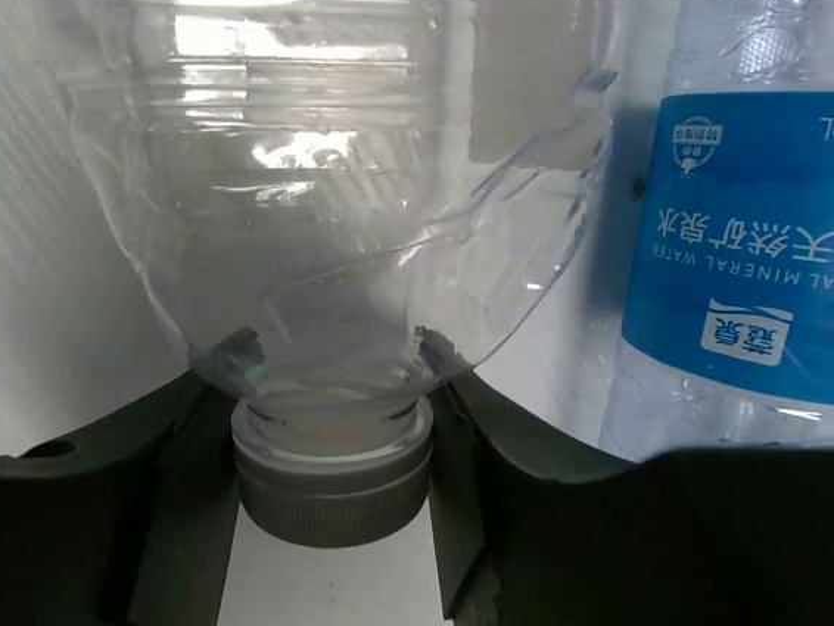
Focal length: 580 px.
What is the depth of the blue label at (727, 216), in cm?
13.0
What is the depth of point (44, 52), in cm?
12.7
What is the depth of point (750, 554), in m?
0.030
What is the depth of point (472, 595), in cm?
8.0
